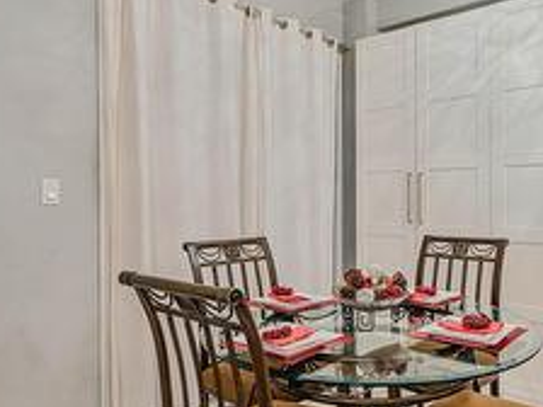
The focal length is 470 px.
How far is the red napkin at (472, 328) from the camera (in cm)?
156.0
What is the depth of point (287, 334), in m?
1.496
